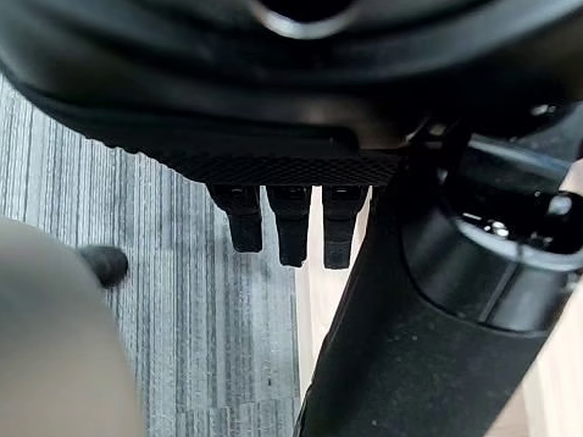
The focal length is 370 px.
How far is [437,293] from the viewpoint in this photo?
0.052 meters

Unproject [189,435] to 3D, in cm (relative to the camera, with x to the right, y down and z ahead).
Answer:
(-15.2, 32.6, 55.3)

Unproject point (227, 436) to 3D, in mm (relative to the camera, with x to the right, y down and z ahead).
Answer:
(-100, 340, 568)

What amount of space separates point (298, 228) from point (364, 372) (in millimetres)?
94

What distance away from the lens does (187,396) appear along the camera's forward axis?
56.6 centimetres

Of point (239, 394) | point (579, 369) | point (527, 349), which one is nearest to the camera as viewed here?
point (527, 349)

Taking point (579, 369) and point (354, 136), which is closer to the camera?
point (354, 136)

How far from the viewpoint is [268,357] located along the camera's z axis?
0.618 meters

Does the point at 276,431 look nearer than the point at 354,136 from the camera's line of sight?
No

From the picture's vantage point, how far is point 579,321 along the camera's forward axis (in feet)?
0.892

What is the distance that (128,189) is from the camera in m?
0.624

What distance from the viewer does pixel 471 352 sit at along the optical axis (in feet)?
0.177

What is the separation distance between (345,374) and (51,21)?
0.214ft

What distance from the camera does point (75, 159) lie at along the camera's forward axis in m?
0.617

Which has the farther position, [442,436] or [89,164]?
[89,164]

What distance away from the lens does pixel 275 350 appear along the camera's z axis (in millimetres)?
624

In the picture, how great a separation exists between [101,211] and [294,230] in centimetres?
53.5

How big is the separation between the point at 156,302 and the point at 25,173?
0.265m

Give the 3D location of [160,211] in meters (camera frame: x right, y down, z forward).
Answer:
(-0.210, -0.009, 0.628)

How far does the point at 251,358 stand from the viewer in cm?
61.0

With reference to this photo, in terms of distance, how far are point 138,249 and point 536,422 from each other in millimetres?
556

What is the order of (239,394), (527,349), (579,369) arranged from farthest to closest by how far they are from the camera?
(239,394)
(579,369)
(527,349)

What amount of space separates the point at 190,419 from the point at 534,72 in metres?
0.633
